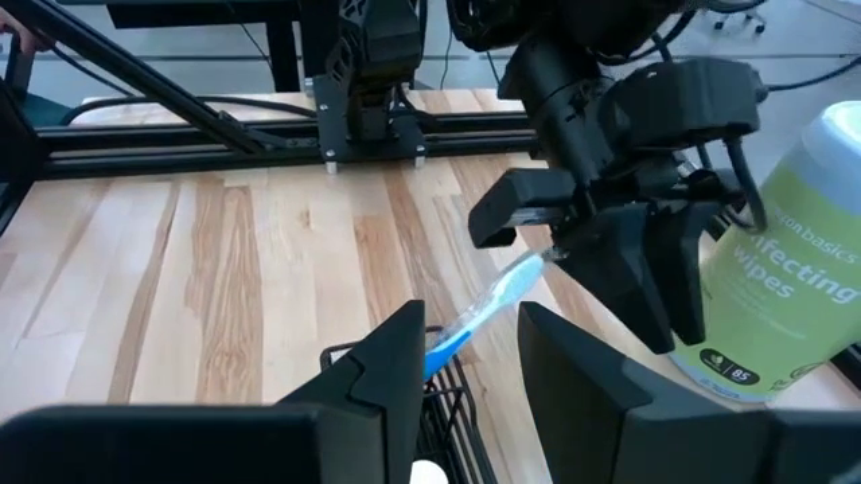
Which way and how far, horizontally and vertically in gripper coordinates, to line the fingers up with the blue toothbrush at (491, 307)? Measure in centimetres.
right: 2.0 centimeters, down: 5.0 centimeters
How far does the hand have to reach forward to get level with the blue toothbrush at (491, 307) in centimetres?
9.6 centimeters
